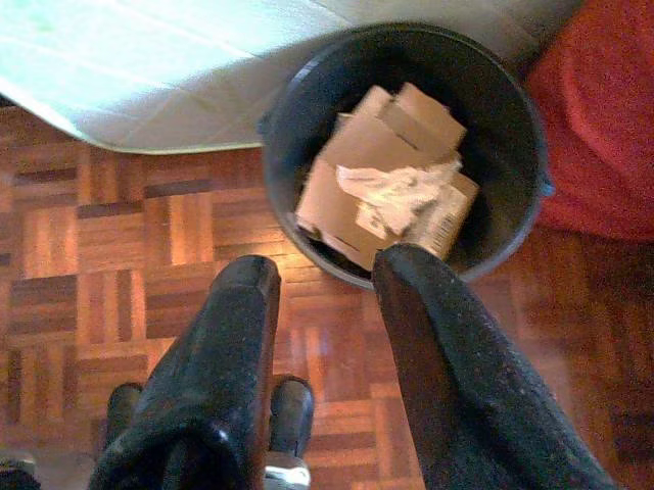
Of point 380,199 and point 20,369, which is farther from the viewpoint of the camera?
point 20,369

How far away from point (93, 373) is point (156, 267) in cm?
21.0

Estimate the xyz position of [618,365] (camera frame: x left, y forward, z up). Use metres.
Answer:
(-0.485, 0.666, -0.200)

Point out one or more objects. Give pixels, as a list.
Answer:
- bucket (511, 134)

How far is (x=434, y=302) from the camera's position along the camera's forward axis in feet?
0.23

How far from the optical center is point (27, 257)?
2.424ft

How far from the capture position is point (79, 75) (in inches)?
19.57

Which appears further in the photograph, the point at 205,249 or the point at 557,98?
the point at 205,249

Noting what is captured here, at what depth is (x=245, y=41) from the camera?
468mm

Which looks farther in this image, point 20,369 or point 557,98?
point 20,369

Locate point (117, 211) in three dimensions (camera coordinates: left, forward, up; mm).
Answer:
(370, 735, 58)

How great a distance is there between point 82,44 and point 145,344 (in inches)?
18.78

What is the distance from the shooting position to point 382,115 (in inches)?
21.23

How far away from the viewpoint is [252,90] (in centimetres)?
55.6

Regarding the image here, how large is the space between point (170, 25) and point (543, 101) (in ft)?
1.36

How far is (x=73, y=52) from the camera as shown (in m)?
0.46

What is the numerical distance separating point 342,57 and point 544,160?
0.25 m

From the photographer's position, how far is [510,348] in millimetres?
64
